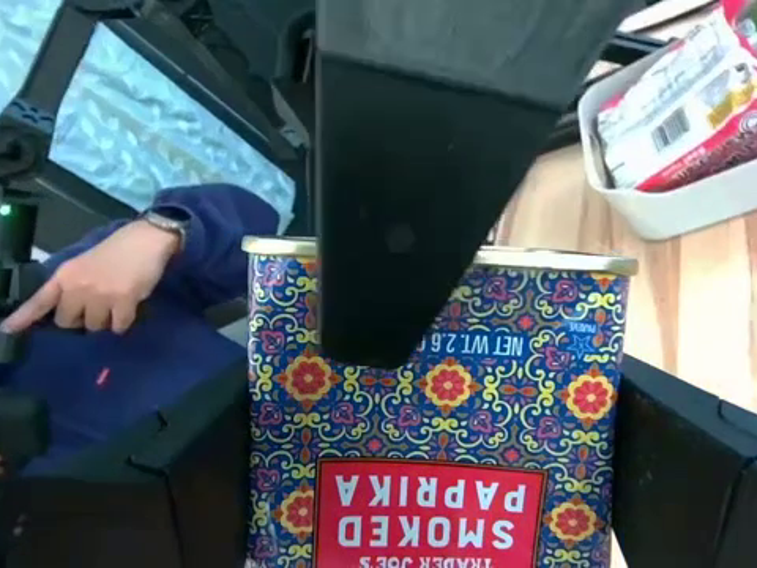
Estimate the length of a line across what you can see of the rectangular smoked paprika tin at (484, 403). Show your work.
True size: about 5.7 cm
Endpoints: (251, 403), (614, 403)
Size in pixels = 614 - 251 = 363 px
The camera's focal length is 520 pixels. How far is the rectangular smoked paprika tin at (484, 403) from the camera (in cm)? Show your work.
Depth = focal length * true size / size in pixels = 520 * 5.7 / 363 = 8.2 cm
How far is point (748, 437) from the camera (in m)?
0.064
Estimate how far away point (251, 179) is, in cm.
273.5
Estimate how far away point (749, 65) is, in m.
0.333
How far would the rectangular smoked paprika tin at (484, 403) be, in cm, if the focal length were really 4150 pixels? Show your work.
Depth = focal length * true size / size in pixels = 4150 * 5.7 / 363 = 65.2 cm
